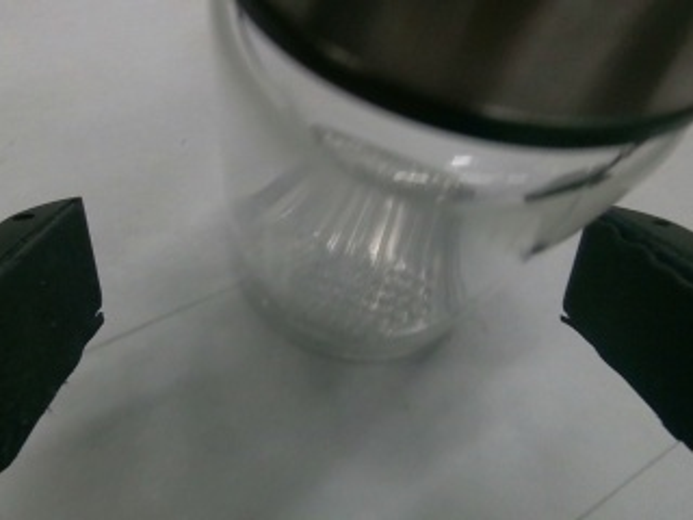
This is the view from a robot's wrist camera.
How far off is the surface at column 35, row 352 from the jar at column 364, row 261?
9.2cm
